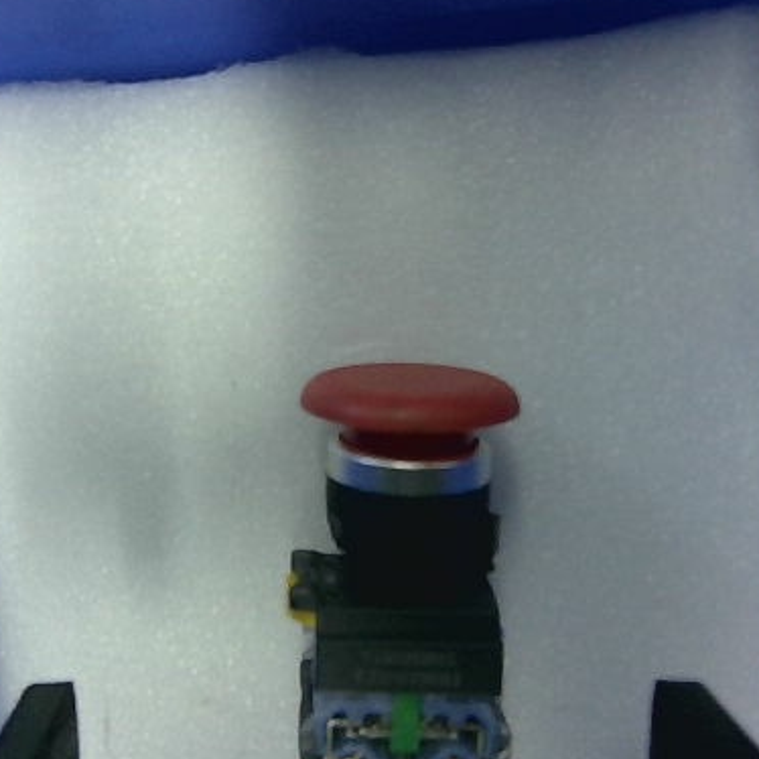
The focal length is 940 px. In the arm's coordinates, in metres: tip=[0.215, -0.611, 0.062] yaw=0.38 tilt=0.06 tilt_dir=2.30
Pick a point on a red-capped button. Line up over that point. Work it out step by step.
Red-capped button: pixel (412, 410)
Spot straight below the gripper: (372, 695)
Offset right in the picture ~ 0.007 m
Offset up in the picture ~ 0.050 m
Picture right, in the arm's axes = (cos(yaw), sin(yaw)) = (cos(0.38), sin(0.38)) = (0.929, 0.371)
Picture up, in the arm's axes = (-sin(yaw), cos(yaw)) = (-0.371, 0.929)
Move = offset right * picture right + offset up * picture up = 0.007 * (0.929, 0.371) + 0.050 * (-0.371, 0.929) = (-0.012, 0.049) m
Target = tip + move = (0.215, -0.611) + (-0.012, 0.049) = (0.203, -0.562) m
Distance to move = sqrt((-0.012)**2 + 0.049**2) = 0.050 m
Lined up before the move (within 0.02 m)? 0.050 >= 0.02, so no
